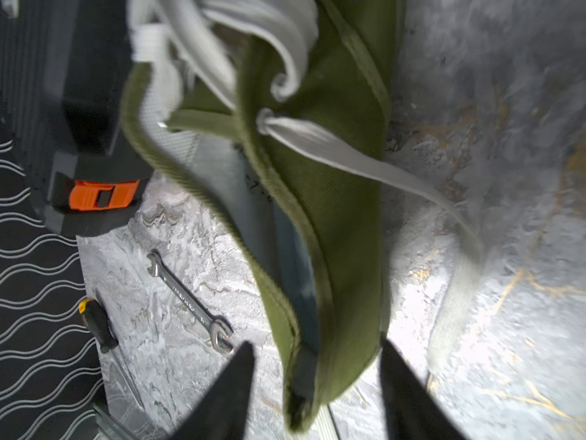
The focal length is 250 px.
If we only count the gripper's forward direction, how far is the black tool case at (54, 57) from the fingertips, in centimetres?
16.3 centimeters
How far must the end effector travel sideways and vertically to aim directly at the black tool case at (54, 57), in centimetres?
21.2 centimeters left / 10.6 centimeters up
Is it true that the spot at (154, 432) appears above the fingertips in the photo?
no
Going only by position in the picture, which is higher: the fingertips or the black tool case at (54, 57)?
the black tool case at (54, 57)
